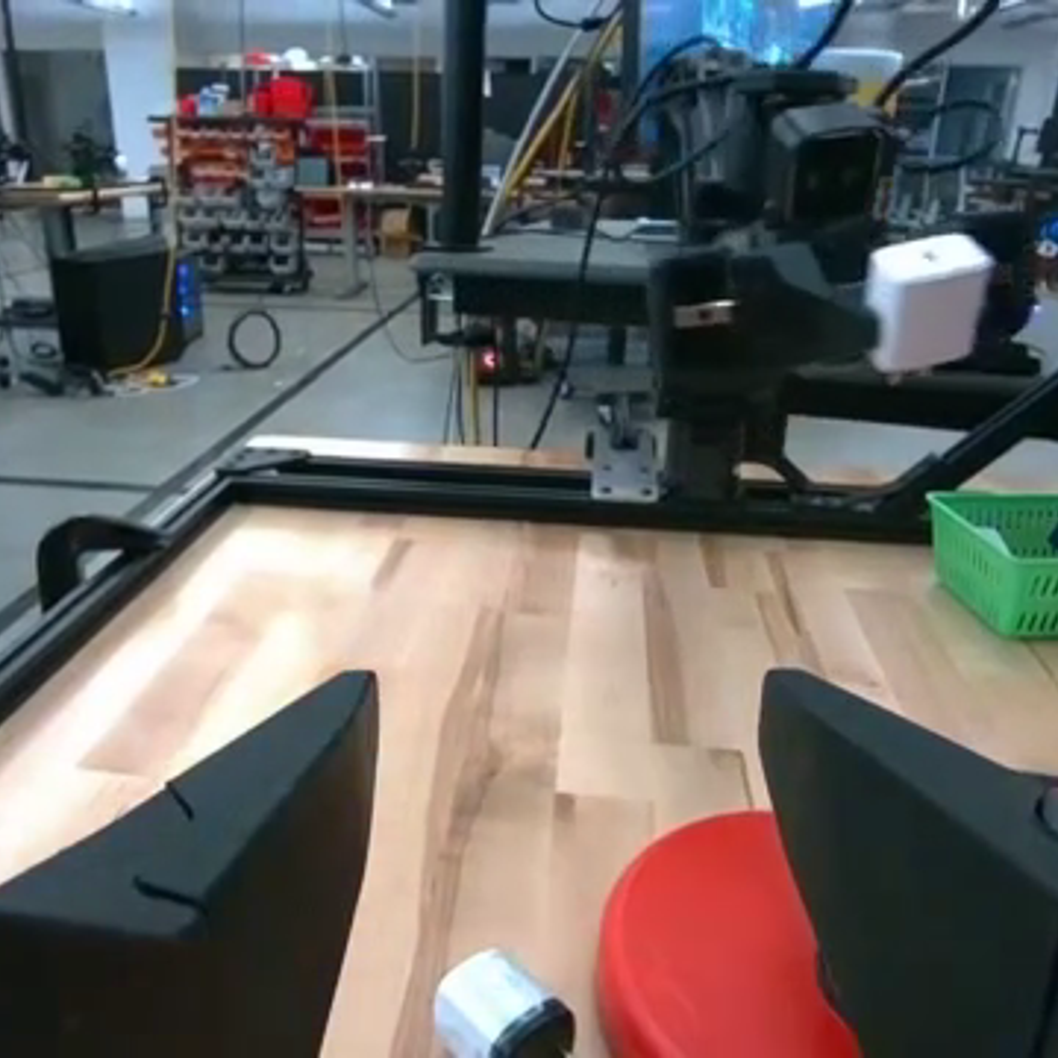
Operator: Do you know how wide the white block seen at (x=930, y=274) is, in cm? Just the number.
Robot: 4.3
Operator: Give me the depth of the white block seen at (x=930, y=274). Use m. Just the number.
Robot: 0.362
